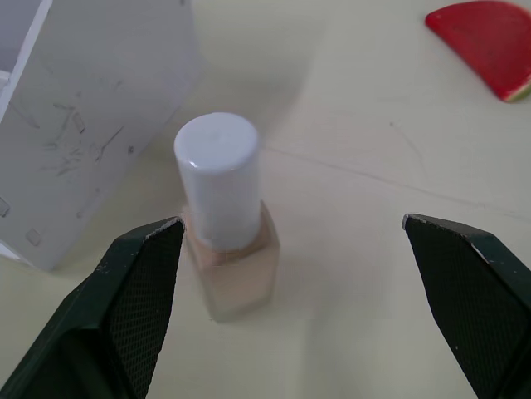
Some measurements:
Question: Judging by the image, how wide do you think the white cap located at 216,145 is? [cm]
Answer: 2 cm

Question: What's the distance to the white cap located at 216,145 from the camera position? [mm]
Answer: 84 mm

